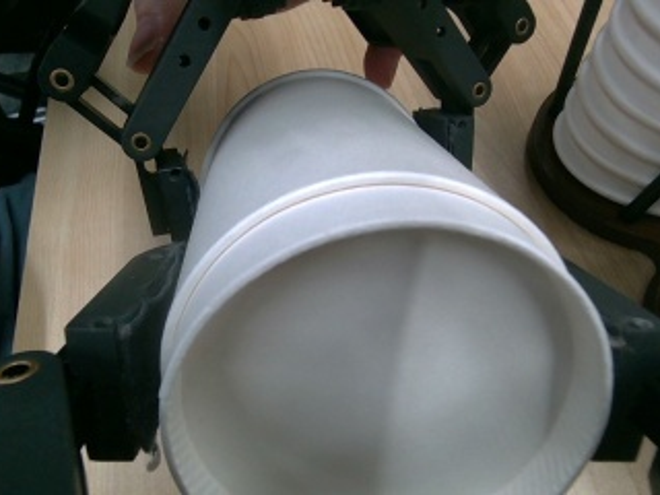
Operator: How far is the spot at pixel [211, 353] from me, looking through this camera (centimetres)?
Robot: It's about 6.3 cm away.
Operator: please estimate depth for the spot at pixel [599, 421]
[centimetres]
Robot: It's roughly 7.0 cm from the lens.
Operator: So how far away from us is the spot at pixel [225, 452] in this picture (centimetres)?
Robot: I'd estimate 7.0 cm.
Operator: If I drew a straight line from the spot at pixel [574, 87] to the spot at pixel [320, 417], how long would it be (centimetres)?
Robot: Close to 20.0 cm.
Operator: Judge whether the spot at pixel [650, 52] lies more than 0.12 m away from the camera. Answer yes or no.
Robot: Yes.
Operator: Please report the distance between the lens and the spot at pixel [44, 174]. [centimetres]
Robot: That's 25.0 cm.
